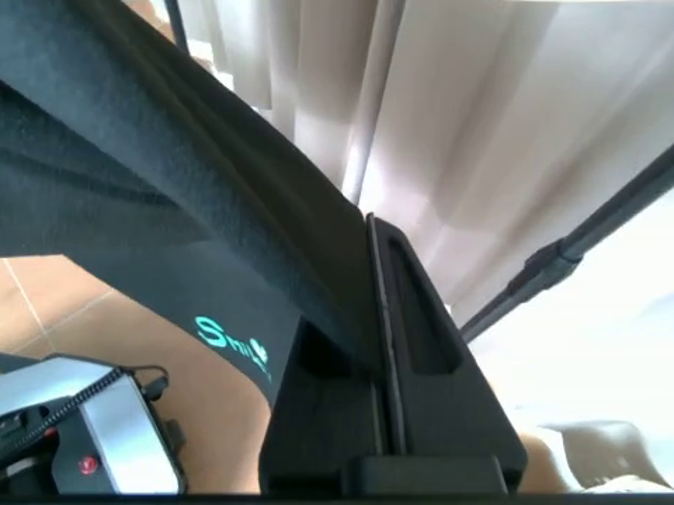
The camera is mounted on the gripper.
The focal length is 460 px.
What's the distance from my viewpoint to the spot at pixel (414,202)? (in m)
Answer:
1.018 m
Estimate depth: the spot at pixel (65,361). (in m)
Answer:
0.859 m
What's the range from the camera to the spot at pixel (156,344)? (in m)
Answer:
1.166 m
